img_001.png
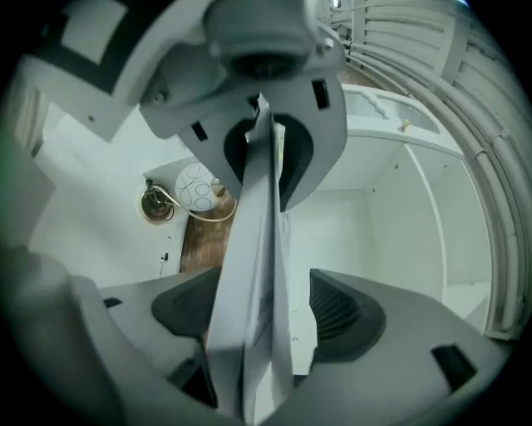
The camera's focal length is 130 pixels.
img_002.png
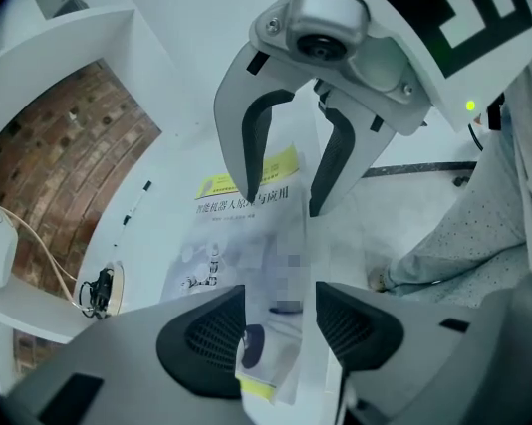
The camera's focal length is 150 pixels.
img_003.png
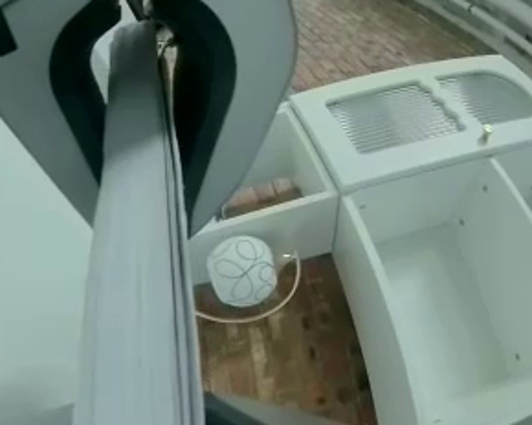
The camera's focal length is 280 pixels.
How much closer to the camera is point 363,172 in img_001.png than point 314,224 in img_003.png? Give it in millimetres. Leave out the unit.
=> 268
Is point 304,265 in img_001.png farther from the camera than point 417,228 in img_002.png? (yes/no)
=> no
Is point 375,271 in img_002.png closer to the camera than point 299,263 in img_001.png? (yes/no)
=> no
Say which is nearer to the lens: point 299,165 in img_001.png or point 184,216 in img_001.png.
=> point 299,165 in img_001.png
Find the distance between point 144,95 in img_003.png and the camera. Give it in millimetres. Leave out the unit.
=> 84
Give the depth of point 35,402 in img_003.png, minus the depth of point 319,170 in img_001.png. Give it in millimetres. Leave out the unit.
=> 150
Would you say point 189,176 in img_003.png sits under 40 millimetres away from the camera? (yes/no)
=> no
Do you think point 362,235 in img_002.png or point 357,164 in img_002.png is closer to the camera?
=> point 357,164 in img_002.png
